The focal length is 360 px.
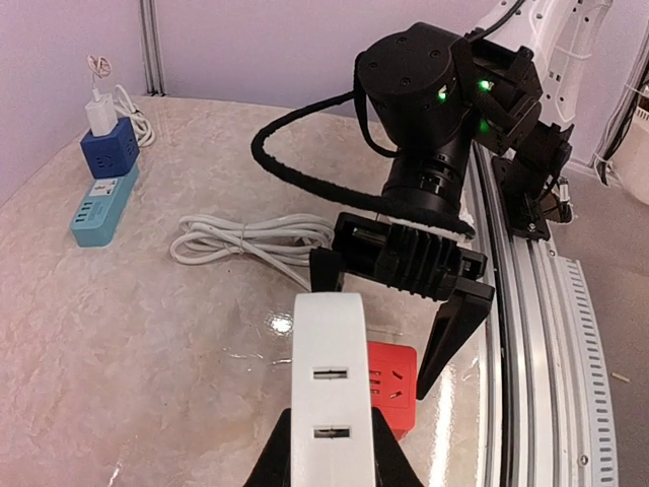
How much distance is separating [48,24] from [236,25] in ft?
1.23

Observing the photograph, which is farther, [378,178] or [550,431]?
[378,178]

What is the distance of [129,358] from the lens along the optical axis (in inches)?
11.36

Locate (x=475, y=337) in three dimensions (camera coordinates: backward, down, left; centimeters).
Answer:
(-33.3, 9.4, -15.1)

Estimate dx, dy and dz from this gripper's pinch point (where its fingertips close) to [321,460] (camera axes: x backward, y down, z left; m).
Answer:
(0.034, -0.009, 0.002)

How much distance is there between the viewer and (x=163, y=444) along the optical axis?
0.785 ft

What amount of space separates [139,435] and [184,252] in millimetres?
208

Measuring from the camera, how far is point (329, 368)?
0.07 meters

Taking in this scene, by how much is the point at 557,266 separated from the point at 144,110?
2.540ft

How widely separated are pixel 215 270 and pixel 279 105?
49.7cm

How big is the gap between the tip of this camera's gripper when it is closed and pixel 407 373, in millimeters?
129

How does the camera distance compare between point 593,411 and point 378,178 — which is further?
point 378,178

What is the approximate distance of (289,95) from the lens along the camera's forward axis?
72.0 centimetres

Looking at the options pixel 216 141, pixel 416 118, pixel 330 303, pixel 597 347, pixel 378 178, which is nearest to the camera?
pixel 330 303

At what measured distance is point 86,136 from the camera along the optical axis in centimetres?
38.7

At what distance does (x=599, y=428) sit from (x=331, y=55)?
72.7cm

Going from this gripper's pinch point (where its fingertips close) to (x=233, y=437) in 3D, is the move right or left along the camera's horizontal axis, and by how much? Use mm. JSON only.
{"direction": "left", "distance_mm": 75}

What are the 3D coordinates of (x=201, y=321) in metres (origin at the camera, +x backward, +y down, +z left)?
(-0.326, 0.074, 0.120)

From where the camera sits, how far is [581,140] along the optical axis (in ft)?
1.98

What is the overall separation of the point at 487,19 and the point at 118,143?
17.02 inches

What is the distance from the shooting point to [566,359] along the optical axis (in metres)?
0.31

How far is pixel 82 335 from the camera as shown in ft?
0.97

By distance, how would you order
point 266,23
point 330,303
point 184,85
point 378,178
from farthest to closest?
point 184,85, point 266,23, point 378,178, point 330,303

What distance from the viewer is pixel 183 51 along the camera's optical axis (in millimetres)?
687

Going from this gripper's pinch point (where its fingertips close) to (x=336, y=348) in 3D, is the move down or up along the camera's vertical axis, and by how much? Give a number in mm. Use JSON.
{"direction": "up", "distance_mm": 28}

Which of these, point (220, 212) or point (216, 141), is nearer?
point (220, 212)

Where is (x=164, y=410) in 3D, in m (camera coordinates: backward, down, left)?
(-0.261, 0.141, 0.136)
